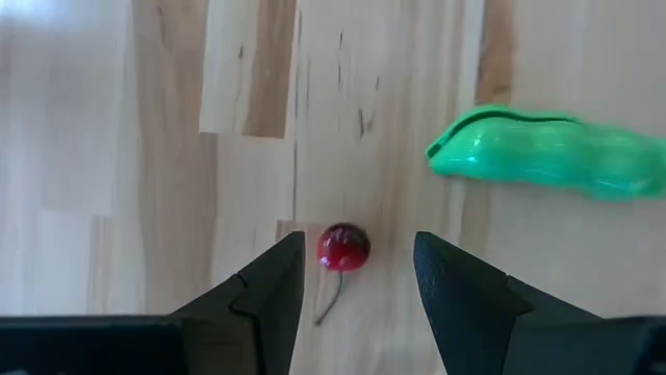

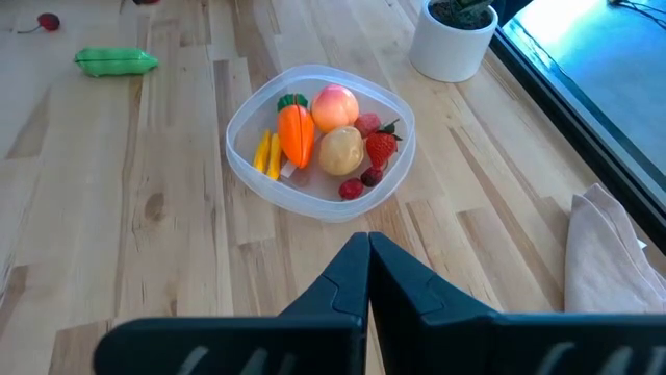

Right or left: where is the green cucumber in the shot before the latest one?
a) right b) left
a
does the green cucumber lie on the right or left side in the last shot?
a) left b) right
a
